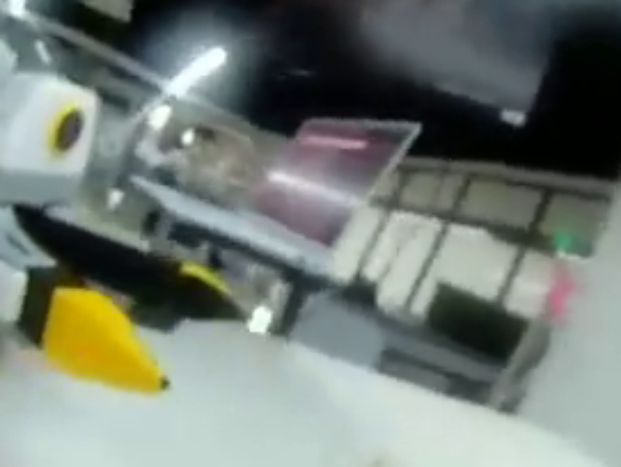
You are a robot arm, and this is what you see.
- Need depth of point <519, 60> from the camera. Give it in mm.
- 637 millimetres
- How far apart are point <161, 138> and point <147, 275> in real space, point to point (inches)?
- 195.8 inches
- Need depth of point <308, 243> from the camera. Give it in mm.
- 730 millimetres
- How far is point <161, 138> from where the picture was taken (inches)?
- 192.6 inches
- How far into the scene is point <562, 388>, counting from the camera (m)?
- 2.724 metres
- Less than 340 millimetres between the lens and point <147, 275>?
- yes
